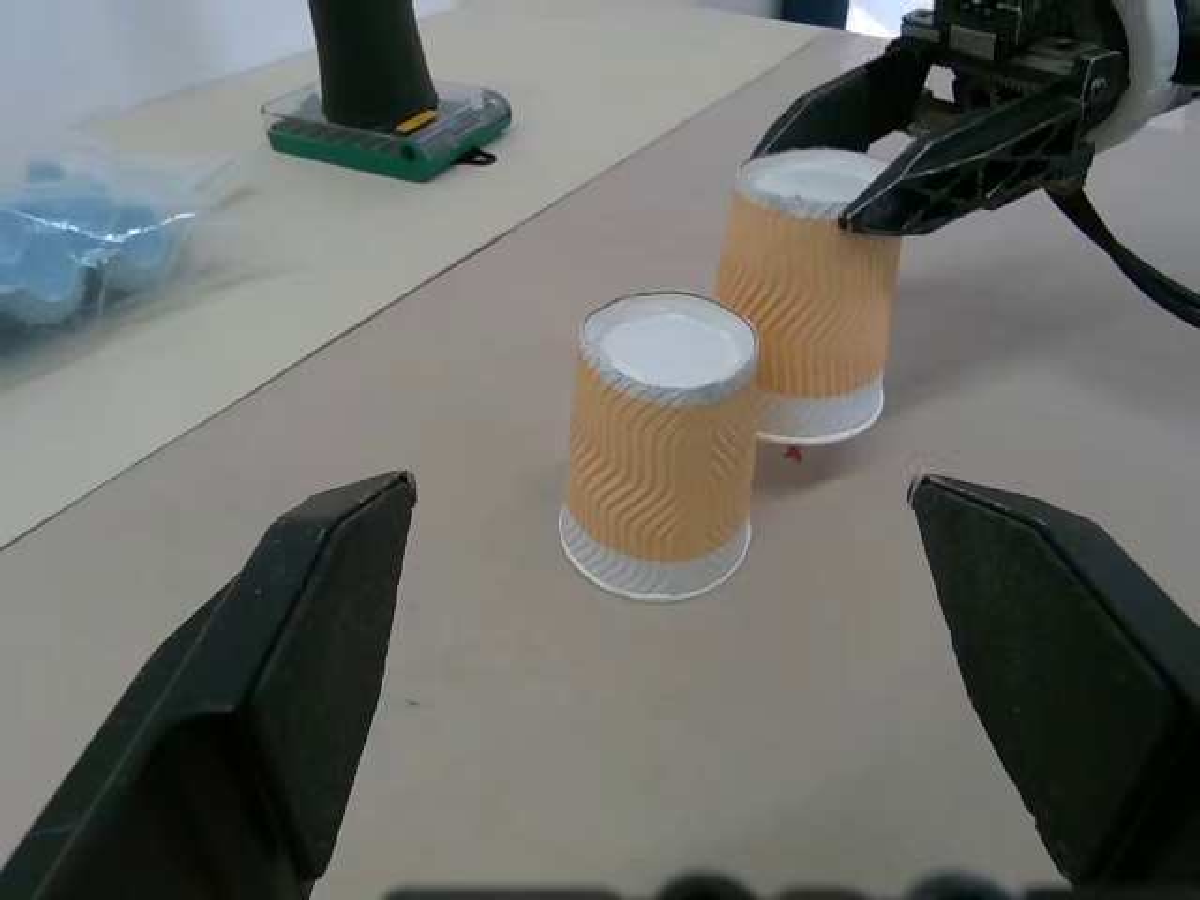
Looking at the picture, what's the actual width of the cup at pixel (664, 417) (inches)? roughly 2 inches
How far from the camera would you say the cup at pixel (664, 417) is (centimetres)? The cup at pixel (664, 417) sits about 21 centimetres away.
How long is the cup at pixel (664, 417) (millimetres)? I'd say 103 millimetres.
